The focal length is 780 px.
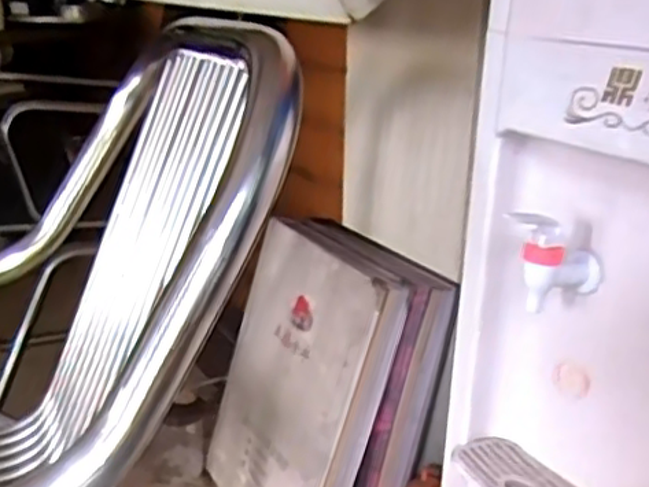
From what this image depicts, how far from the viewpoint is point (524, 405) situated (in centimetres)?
59.6

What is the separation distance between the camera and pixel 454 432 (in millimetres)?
642

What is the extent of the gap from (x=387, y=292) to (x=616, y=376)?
417 millimetres

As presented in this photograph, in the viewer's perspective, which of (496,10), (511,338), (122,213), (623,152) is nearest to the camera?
(623,152)

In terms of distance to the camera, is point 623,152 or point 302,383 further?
point 302,383

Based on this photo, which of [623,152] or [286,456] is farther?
[286,456]

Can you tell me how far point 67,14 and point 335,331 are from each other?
45.14 inches

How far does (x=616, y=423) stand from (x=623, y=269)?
0.376ft

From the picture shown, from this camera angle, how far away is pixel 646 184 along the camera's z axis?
17.79 inches

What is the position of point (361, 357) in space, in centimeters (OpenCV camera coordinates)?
(4.4, 13.7, 93.3)

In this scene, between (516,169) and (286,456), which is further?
(286,456)

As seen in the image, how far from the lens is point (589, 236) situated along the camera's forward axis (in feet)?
1.814

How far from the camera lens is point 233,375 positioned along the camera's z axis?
121.7cm

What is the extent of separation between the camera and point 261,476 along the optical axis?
110.1 centimetres

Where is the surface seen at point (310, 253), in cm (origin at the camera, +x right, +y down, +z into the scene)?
(-1.9, 1.3, 105.4)

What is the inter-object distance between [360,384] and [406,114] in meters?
0.333

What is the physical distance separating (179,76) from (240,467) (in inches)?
24.77

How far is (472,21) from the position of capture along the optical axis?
0.829 meters

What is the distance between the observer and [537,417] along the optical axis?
0.593m

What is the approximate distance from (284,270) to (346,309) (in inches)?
6.29

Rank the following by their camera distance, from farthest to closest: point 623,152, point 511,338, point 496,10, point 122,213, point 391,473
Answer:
point 391,473, point 122,213, point 511,338, point 496,10, point 623,152

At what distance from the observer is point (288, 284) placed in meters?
1.096

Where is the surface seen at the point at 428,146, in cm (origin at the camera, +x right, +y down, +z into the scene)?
(12.2, -11.3, 92.8)
